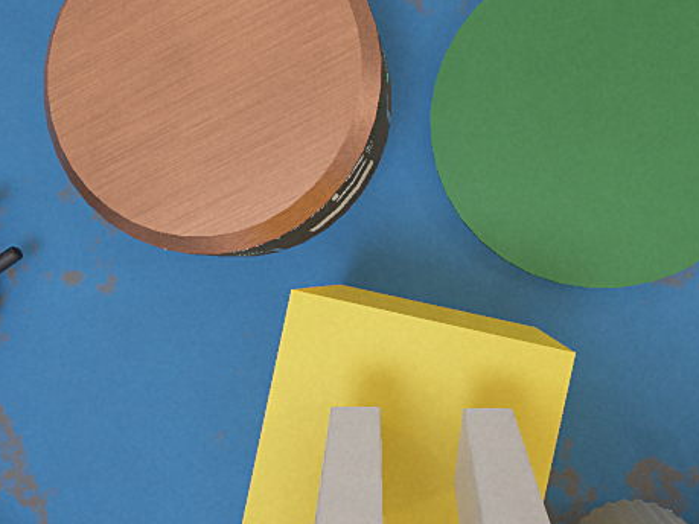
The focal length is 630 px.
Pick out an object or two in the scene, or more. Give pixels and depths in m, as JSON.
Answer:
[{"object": "coaster", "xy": [606, 128], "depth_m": 0.164}, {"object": "block", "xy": [410, 398], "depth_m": 0.121}, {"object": "can", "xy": [218, 111], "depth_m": 0.148}]

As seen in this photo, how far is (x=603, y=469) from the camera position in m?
0.17

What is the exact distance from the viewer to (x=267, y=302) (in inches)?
7.17

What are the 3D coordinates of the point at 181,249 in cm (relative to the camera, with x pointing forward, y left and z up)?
(15.3, 4.0, 0.3)

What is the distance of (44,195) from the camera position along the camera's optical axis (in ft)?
0.64

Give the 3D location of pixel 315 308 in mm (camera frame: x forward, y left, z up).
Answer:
(124, 6, -9)

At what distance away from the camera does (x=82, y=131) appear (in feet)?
0.50

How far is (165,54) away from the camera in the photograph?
15.1 centimetres

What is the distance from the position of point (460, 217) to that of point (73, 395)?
12.5 centimetres

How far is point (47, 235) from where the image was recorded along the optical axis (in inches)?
7.60

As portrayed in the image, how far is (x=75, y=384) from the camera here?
0.19 m

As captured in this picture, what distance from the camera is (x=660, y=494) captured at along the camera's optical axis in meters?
0.16

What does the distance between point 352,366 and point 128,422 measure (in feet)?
0.32

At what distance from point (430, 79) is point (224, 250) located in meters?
0.07
